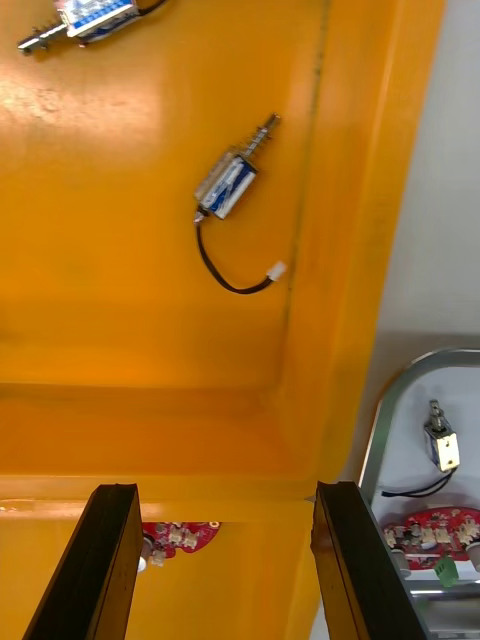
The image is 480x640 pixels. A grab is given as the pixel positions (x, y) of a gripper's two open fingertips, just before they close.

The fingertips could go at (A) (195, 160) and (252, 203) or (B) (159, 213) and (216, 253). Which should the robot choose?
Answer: A

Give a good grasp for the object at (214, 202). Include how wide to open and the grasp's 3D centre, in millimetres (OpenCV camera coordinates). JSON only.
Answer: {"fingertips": [[225, 119], [232, 234]], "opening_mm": 54, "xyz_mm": [-1, -64, 191]}

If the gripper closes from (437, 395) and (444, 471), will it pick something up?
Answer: Yes

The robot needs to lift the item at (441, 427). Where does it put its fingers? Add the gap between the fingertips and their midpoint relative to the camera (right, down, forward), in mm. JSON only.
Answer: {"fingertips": [[410, 442], [463, 428]], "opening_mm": 37, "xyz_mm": [138, 83, 260]}

